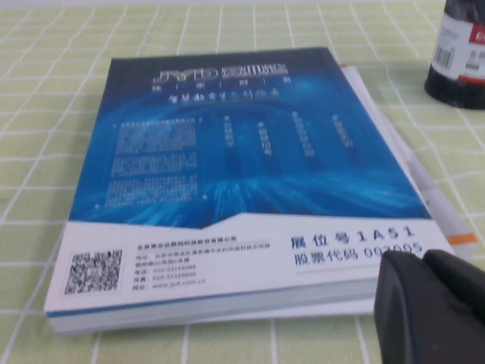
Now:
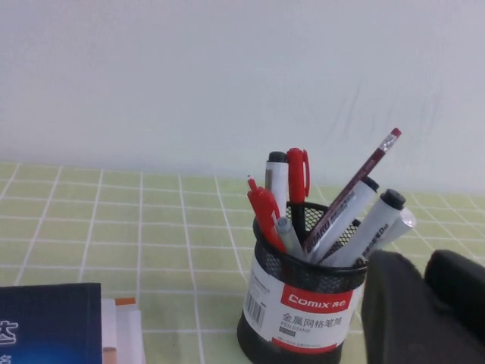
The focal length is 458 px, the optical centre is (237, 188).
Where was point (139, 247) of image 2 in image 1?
[332, 47]
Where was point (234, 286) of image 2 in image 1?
[415, 65]
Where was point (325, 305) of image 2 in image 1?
out of view
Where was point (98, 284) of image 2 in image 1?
[325, 50]
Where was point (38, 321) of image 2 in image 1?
[296, 64]
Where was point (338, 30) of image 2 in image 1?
out of view
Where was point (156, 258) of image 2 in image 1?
[348, 53]
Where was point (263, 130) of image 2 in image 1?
out of view
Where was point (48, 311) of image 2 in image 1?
[299, 61]
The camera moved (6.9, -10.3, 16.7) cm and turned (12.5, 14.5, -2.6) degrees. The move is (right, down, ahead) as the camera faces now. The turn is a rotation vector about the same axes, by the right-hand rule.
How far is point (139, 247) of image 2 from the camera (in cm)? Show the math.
In image 1: (332, 47)
Lens distortion: small
Corrected for the turn = (332, 47) rotated by (-12.5, -14.5, 2.6) degrees = (217, 155)
Disparity in y = 155 - 247 = -92 px
Pixels from centre = 155 - 188 = -33 px
Depth = (focal length * move down - pixels from centre * move ahead) / disparity = (458 * (-10.3) - (-33) * 16.7) / (-92) = (-4717.4 - (-551.1)) / (-92) = -4166.3 / (-92) = 45.3 cm
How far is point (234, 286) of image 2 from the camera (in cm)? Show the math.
In image 1: (415, 65)
Lens distortion: small
Corrected for the turn = (415, 65) rotated by (-12.5, -14.5, 2.6) degrees = (290, 177)
Disparity in y = 177 - 286 = -109 px
Pixels from centre = 177 - 188 = -11 px
Depth = (focal length * move down - pixels from centre * move ahead) / disparity = (458 * (-10.3) - (-11) * 16.7) / (-109) = (-4717.4 - (-183.7)) / (-109) = -4533.7 / (-109) = 41.6 cm
